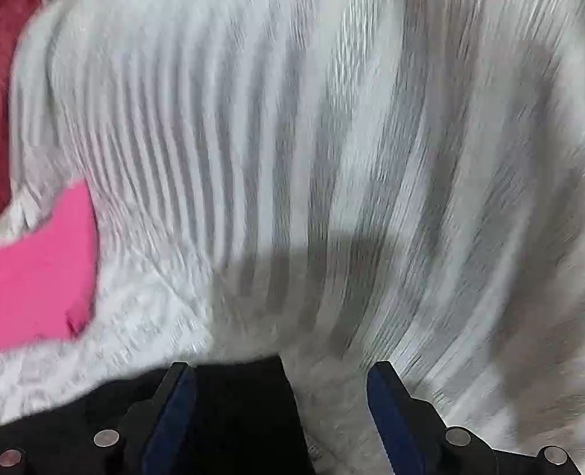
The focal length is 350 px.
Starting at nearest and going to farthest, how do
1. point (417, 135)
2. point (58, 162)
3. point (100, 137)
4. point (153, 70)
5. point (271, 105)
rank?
1. point (417, 135)
2. point (271, 105)
3. point (153, 70)
4. point (100, 137)
5. point (58, 162)

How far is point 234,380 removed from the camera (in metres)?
0.202

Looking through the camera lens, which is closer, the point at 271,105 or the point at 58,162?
the point at 271,105

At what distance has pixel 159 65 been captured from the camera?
201 mm

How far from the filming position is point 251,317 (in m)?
0.228

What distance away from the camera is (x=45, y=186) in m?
0.406

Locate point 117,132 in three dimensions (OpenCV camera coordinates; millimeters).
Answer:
(-149, -94, 269)

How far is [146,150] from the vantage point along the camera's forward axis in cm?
25.0

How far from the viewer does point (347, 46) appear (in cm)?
12.8

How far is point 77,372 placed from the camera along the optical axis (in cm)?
25.4

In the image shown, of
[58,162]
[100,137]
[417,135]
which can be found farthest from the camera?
[58,162]

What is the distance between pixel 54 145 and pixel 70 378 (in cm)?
30.3

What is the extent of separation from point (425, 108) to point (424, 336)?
0.106m

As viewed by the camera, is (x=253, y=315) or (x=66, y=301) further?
(x=66, y=301)

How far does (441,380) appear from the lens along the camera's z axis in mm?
163

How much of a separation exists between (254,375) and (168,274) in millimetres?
135

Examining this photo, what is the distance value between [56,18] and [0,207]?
290 millimetres

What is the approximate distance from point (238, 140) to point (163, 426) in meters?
0.143

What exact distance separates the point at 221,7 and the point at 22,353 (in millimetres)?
380

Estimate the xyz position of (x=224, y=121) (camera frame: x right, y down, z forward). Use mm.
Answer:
(-36, -63, 182)

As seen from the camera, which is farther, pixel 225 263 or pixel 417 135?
pixel 225 263

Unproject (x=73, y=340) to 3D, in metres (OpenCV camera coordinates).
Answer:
(-0.210, 0.093, 0.281)

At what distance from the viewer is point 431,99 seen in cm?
11.8
